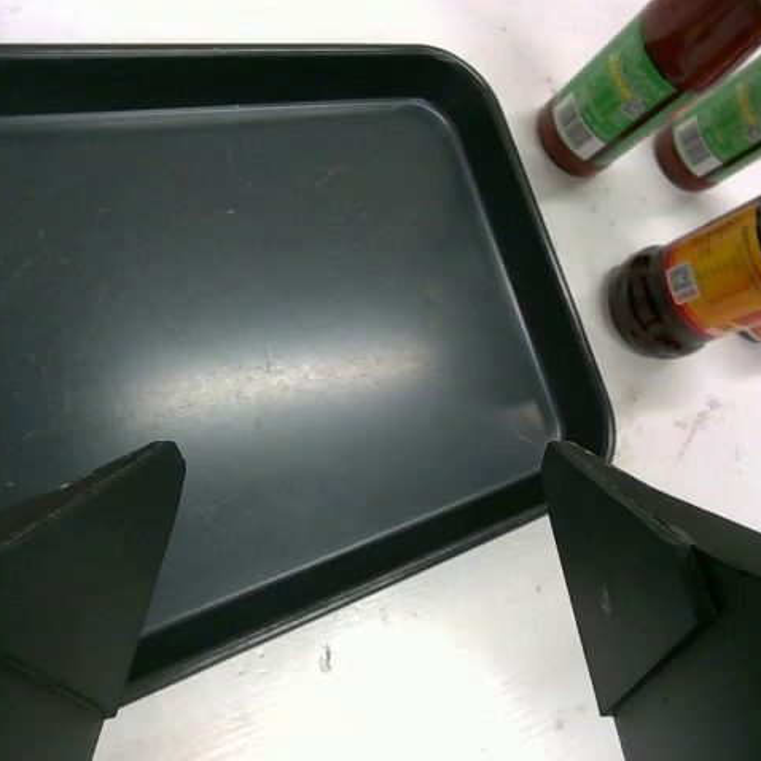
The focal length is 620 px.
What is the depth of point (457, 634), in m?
0.278
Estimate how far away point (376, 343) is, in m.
0.292
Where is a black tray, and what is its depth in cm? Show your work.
Pixel: (266, 258)
Endpoints: (247, 48), (247, 645)
Size in the image = 645 - 48 = 597 px
Physical size: about 24.7 cm
Depth = focal length * physical size / size in the image = 620 * 24.7 / 597 = 25.7 cm
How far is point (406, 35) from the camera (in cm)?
34.3
